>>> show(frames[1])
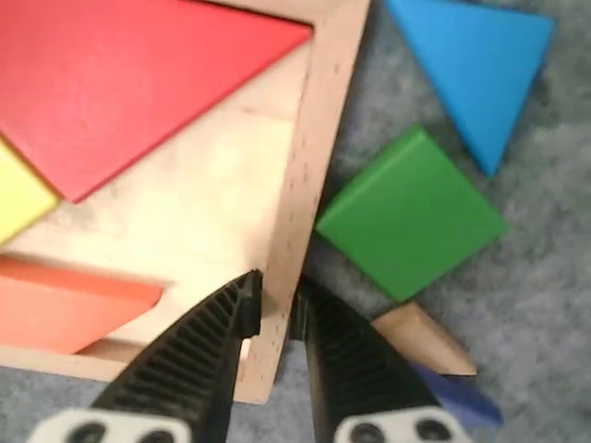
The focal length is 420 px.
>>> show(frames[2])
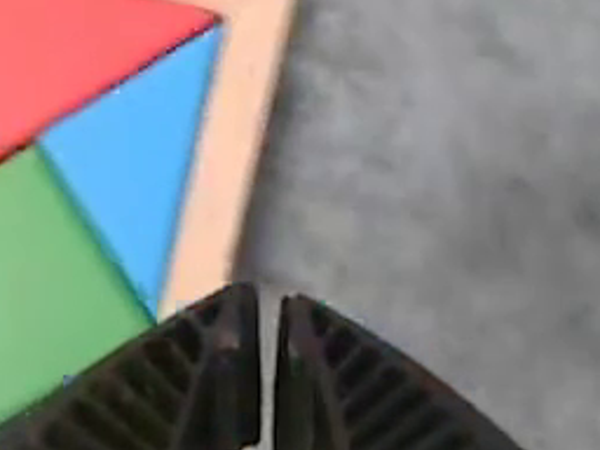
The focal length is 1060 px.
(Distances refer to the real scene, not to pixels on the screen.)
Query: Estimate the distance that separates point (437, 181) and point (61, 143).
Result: 64 mm
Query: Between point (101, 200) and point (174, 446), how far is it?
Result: 82 mm
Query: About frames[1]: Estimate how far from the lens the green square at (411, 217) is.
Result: 102 mm
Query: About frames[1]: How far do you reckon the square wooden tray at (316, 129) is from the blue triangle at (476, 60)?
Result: 35 mm
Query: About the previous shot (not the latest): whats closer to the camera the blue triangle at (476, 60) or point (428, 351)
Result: the blue triangle at (476, 60)
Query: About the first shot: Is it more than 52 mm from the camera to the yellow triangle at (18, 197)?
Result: yes
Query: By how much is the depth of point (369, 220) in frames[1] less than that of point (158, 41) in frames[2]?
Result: 70 mm
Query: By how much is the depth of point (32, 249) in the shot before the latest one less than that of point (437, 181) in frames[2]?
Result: 62 mm
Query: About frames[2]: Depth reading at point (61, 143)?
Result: 175 mm
